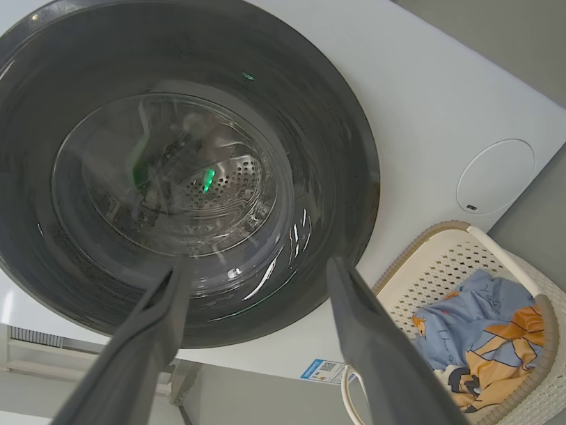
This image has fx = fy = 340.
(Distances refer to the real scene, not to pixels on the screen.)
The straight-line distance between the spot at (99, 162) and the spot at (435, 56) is 0.39 meters.
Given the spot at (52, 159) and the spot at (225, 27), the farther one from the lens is the spot at (52, 159).
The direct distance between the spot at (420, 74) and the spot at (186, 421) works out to 1.61 meters.
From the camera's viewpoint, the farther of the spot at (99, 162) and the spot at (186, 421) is the spot at (186, 421).
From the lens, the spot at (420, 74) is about 0.37 meters away.
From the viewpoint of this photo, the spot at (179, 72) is 0.32 meters away.
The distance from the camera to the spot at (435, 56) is 0.36 meters.
